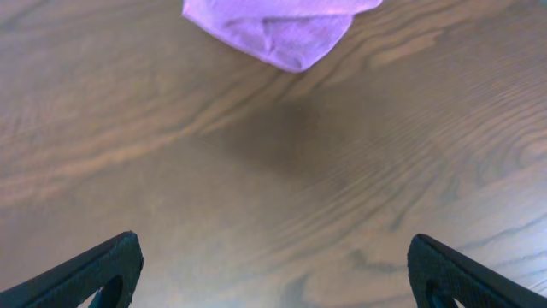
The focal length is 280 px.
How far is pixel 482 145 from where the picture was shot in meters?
0.31

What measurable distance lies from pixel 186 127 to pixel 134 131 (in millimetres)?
59

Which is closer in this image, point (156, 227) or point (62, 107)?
point (156, 227)

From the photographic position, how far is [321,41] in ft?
1.10

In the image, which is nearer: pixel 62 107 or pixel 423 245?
pixel 423 245

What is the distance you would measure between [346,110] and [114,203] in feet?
0.90

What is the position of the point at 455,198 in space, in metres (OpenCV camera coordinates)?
(0.195, 0.048, 0.292)

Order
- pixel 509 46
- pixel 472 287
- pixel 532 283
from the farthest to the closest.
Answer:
1. pixel 509 46
2. pixel 532 283
3. pixel 472 287

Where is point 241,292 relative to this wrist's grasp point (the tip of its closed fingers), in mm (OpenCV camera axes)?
(-28, 98, 168)

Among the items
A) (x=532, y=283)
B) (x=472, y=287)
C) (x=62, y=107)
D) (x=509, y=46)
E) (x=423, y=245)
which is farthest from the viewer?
(x=509, y=46)

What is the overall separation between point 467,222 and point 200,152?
291 mm

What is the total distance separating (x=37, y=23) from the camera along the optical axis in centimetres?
36.1

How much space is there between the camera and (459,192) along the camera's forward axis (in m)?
0.29

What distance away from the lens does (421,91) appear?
1.090ft

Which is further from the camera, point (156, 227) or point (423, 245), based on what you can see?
point (156, 227)

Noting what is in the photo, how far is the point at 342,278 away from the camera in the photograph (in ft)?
0.88

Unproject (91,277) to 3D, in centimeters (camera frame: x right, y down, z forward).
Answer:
(-4.7, 3.3, 7.2)

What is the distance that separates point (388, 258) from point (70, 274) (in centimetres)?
27.3

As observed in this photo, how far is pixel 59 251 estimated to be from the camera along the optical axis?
0.27 metres

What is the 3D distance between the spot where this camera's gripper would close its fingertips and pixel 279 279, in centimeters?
19.3

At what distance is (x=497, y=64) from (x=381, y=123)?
178 millimetres

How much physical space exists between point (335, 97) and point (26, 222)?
35.7 cm

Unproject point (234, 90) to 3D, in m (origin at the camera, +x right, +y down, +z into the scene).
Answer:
(-0.043, -0.075, 0.331)

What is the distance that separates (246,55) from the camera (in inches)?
13.68

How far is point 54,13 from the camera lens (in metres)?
0.37

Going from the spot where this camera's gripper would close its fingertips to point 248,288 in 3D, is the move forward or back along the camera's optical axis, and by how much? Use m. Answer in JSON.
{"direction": "forward", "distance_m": 0.169}

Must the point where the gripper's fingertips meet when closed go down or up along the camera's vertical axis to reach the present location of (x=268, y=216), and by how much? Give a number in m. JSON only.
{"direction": "down", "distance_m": 0.031}
